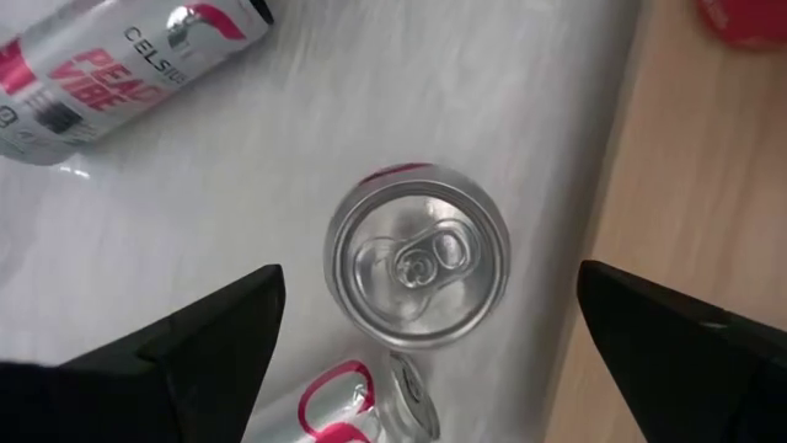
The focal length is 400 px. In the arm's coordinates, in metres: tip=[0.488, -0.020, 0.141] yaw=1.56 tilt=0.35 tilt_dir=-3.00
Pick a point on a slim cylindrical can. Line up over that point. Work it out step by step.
Slim cylindrical can: pixel (364, 401)
Spot straight below the gripper: (427, 275)
Error right in the picture ≈ -0.029 m
Error up in the picture ≈ -0.071 m
Picture right, in the arm's axes = (cos(yaw), sin(yaw)) = (cos(1.56), sin(1.56)) = (0.011, 1.000)
Picture up, in the arm's axes = (-sin(yaw), cos(yaw)) = (-1.000, 0.011)
Move = error right × picture right + error up × picture up = -0.029 × (0.011, 1.000) + (-0.071) × (-1.000, 0.011) = (0.071, -0.030) m
New position = tip + move = (0.488, -0.020) + (0.071, -0.030) = (0.559, -0.050) m
Distance to move = √(0.071² + (-0.030)²) = 0.077 m
Lined up before moving (within 0.02 m)? 0.077 ≥ 0.02, so no
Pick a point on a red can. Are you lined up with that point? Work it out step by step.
Red can: pixel (747, 22)
Spot straight below the gripper: (427, 275)
Error right in the picture ≈ 0.132 m
Error up in the picture ≈ 0.098 m
Picture right, in the arm's axes = (cos(yaw), sin(yaw)) = (cos(1.56), sin(1.56)) = (0.011, 1.000)
Picture up, in the arm's axes = (-sin(yaw), cos(yaw)) = (-1.000, 0.011)
Move = error right × picture right + error up × picture up = 0.132 × (0.011, 1.000) + 0.098 × (-1.000, 0.011) = (-0.097, 0.133) m
New position = tip + move = (0.488, -0.020) + (-0.097, 0.133) = (0.391, 0.113) m
Distance to move = √((-0.097)² + 0.133²) = 0.165 m
Lined up (within 0.02 m)? 0.165 ≥ 0.02, so no
